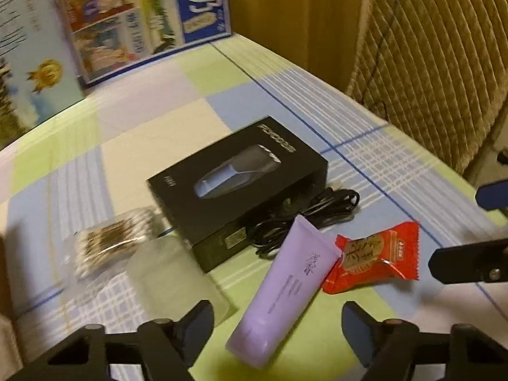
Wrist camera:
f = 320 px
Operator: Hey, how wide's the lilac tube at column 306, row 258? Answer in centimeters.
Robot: 3.3
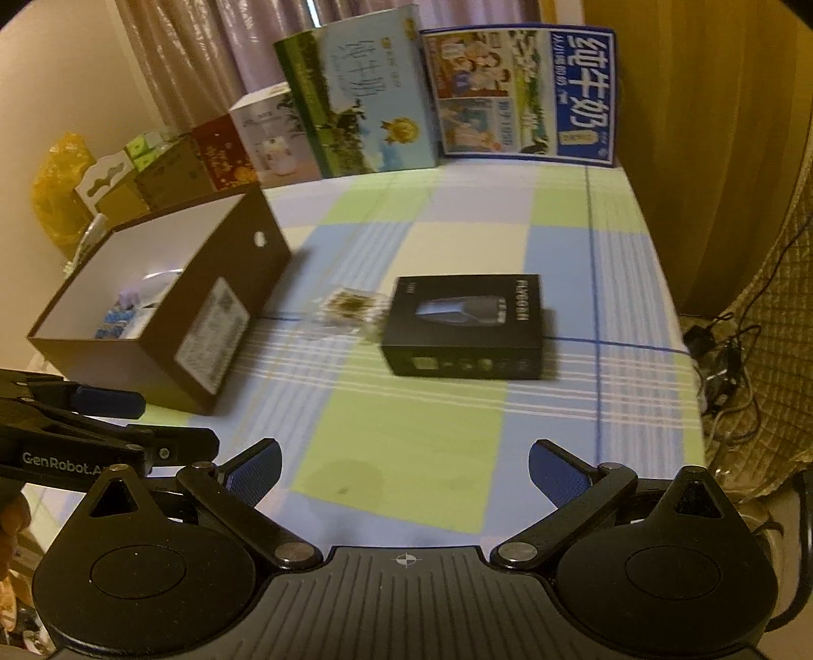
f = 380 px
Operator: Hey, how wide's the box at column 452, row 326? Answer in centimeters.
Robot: 8.5
